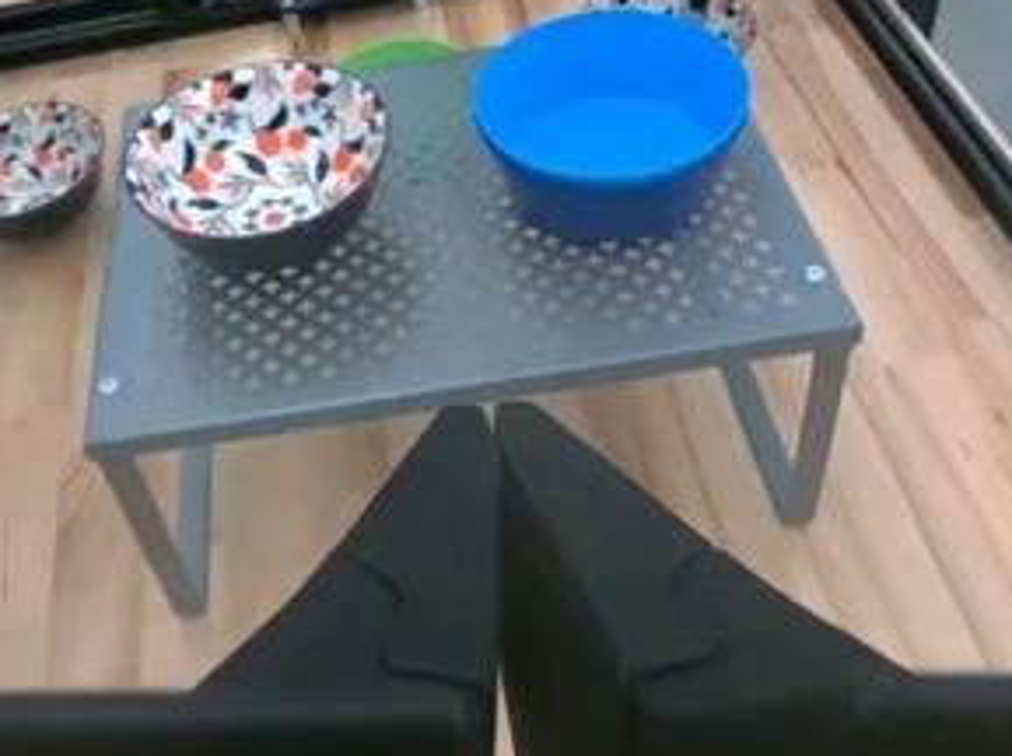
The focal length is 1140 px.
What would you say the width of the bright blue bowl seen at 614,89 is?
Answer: Around 11 cm
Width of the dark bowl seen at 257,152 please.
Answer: Around 11 cm
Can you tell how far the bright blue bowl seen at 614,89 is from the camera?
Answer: Around 54 cm
